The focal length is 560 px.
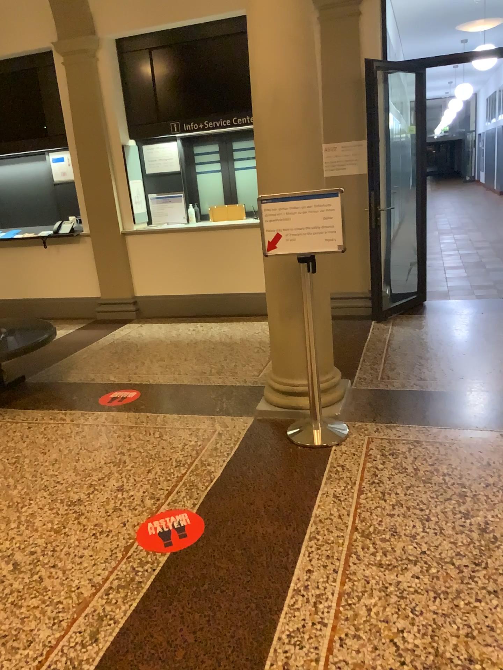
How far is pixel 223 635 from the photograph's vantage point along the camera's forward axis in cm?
185

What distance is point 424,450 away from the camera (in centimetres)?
290

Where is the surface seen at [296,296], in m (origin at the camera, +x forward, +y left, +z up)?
(3.27, -0.27, 0.19)

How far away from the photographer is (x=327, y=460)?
114 inches

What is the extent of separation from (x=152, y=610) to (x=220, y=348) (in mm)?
3009

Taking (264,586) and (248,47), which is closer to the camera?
(264,586)

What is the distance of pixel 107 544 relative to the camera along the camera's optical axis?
7.80ft

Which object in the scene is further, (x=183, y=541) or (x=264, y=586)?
(x=183, y=541)

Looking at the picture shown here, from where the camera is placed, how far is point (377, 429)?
3176mm

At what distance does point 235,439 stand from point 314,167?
161cm

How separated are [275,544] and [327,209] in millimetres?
1602

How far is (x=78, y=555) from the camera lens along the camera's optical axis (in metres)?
2.32

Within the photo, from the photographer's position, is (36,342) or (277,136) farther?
(36,342)

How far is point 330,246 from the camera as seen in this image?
285 centimetres

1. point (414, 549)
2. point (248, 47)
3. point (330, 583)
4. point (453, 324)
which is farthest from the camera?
point (453, 324)

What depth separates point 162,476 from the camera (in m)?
2.89

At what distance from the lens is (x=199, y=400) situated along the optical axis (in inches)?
151

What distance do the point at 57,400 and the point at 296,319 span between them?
1.95 metres

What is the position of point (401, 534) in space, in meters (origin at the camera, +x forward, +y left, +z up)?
(2.27, -0.61, -0.84)

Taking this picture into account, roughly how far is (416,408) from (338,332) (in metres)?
1.63

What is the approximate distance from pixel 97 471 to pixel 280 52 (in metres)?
2.45

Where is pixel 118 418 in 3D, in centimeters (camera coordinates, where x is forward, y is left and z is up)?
(367, 87, -60)

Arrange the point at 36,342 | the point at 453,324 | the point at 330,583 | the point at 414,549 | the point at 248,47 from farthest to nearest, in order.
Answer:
the point at 453,324, the point at 36,342, the point at 248,47, the point at 414,549, the point at 330,583
